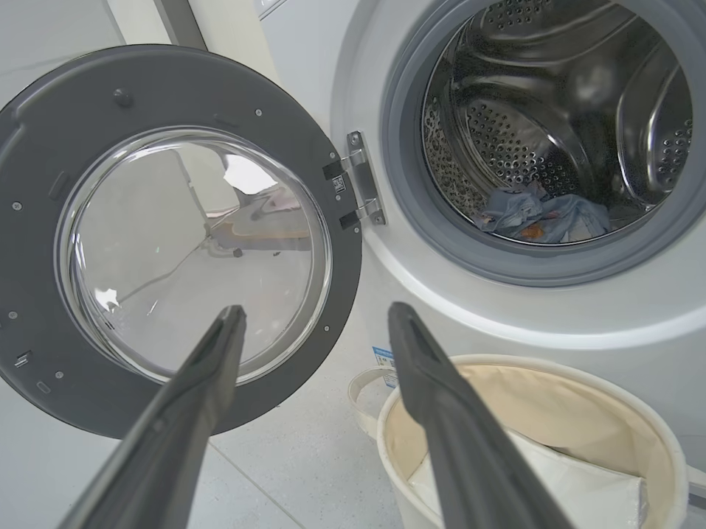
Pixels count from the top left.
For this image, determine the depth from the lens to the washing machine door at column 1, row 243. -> The washing machine door at column 1, row 243 sits about 29.3 centimetres away.
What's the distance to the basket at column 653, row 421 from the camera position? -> About 37.9 centimetres.
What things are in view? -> A washing machine with its round door open, blue patterned fabric in its metal drum, a cream basket with white material inside, and two gripper fingers.
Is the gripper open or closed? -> Open.
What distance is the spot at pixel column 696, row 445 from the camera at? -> Roughly 41.7 centimetres.
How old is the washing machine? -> Can't tell from the photo.
